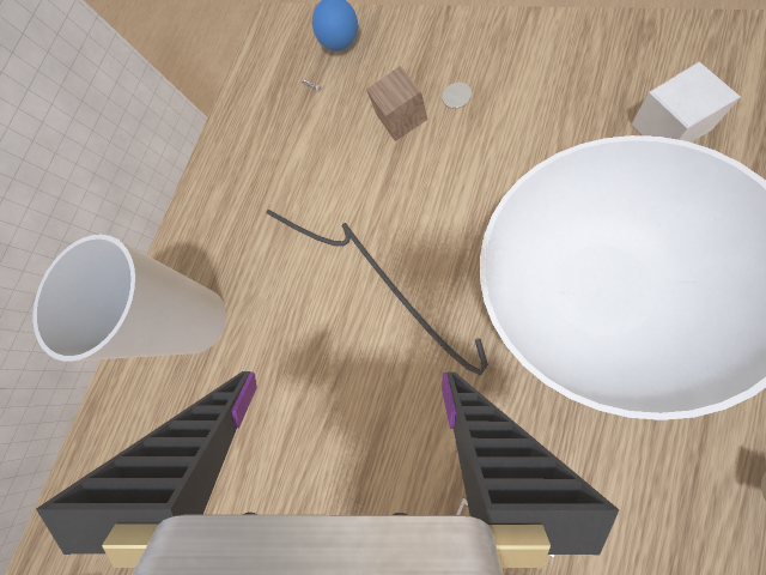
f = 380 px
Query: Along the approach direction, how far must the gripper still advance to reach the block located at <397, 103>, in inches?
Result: Approximately 7.4 inches.
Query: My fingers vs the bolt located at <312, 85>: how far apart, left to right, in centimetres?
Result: 4.8 centimetres to the left.
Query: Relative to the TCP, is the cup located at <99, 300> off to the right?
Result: No.
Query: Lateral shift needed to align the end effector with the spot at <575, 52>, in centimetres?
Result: 15.8 centimetres to the right.
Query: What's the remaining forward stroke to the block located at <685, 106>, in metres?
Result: Approximately 0.125 metres.
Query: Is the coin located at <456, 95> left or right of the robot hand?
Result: Right.
